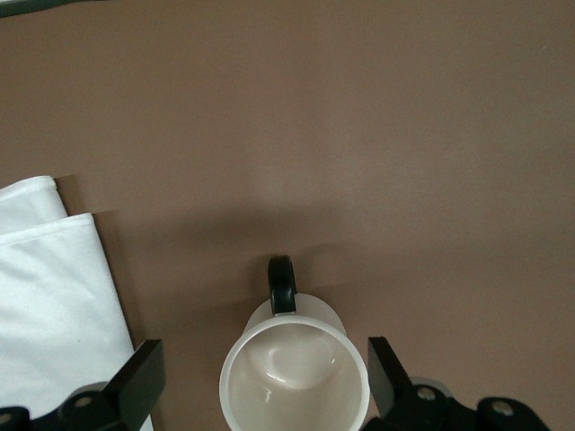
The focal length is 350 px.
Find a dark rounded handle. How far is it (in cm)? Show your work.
Position in the image: (280, 268)
Edge pixels: (268, 286), (294, 283)
Apparent span = √((294 − 268)² + (286 − 283)²) = 26 px
Actual span ≈ 1.8 cm
Distance from the camera = focal length × actual span ÷ apparent span = 350 × 1.8 ÷ 26 = 24.2 cm
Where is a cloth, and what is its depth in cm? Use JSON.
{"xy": [65, 337], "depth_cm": 30.4}
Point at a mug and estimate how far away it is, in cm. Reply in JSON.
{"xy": [294, 374], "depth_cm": 29.5}
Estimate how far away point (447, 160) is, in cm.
29.6
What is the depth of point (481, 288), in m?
0.30
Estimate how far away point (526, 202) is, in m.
0.29
